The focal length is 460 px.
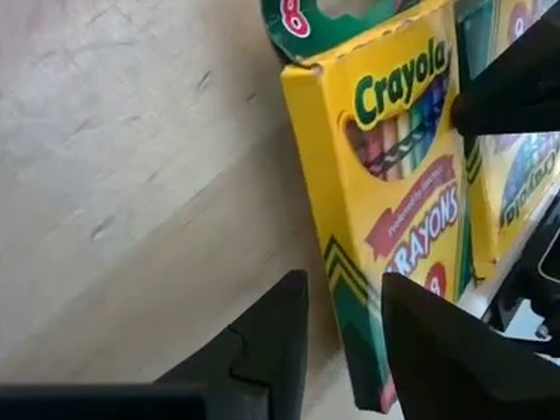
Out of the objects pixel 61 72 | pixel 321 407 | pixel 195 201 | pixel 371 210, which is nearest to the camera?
pixel 61 72

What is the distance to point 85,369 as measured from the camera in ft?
0.274

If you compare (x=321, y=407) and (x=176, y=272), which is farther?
(x=321, y=407)

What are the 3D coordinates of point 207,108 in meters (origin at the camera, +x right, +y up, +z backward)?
(-0.014, 0.020, -0.089)

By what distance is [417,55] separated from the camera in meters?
0.121

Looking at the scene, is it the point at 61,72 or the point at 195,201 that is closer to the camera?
the point at 61,72

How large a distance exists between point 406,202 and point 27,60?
3.66 inches

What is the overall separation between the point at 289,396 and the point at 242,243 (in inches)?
1.42

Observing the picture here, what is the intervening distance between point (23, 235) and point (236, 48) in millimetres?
51

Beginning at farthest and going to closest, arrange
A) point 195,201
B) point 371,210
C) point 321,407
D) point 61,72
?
point 321,407 → point 371,210 → point 195,201 → point 61,72

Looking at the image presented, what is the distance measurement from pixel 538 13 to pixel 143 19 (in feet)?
0.528

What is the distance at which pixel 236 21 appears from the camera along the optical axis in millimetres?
90

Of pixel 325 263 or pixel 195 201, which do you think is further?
pixel 325 263

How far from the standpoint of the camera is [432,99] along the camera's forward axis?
0.424 ft

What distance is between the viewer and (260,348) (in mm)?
69

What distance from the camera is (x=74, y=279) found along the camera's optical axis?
0.079 meters

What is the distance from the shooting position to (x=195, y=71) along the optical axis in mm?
86

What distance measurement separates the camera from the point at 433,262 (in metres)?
0.140

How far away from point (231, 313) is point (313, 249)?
0.028m

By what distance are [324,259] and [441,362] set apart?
4.9 cm

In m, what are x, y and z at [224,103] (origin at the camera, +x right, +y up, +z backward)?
(-0.011, 0.021, -0.092)

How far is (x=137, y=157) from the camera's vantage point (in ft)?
0.269

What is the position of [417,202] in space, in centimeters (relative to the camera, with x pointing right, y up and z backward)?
(3.9, 0.2, -12.9)
